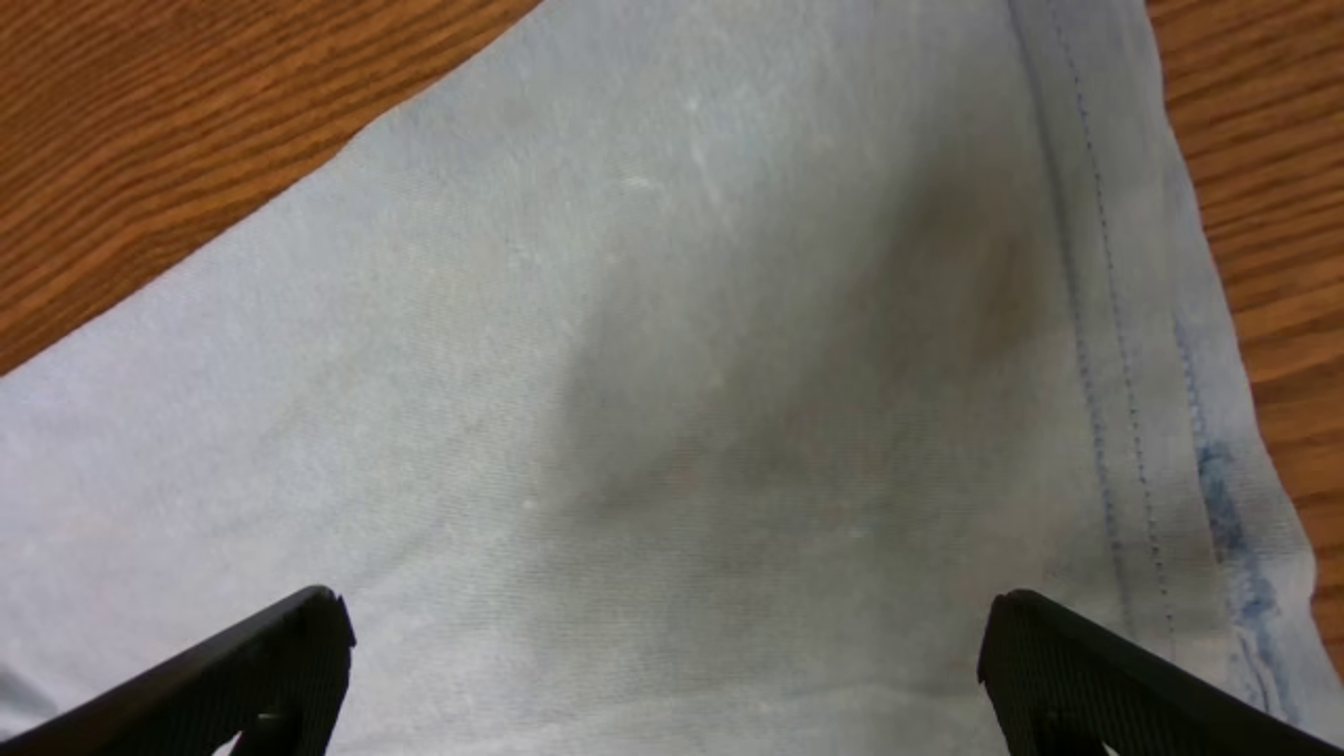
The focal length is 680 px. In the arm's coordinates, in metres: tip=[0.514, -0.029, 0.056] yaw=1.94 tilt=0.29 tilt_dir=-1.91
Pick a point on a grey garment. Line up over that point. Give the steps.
Grey garment: at (706, 364)
Going straight down, the gripper lands at: (726, 471)
Error right in the picture ≈ -0.005 m
Error up in the picture ≈ 0.023 m
Picture right, in the arm's axes = (cos(yaw), sin(yaw)) = (cos(1.94), sin(1.94)) = (-0.361, 0.933)
Picture up, in the arm's axes = (-sin(yaw), cos(yaw)) = (-0.933, -0.361)
Move = error right × picture right + error up × picture up = -0.005 × (-0.361, 0.933) + 0.023 × (-0.933, -0.361) = (-0.020, -0.013) m
Target = tip + move = (0.514, -0.029) + (-0.020, -0.013) = (0.494, -0.042) m
Distance to move = √((-0.020)² + (-0.013)²) = 0.024 m
Lined up before moving (within 0.02 m)? 0.024 ≥ 0.02, so no
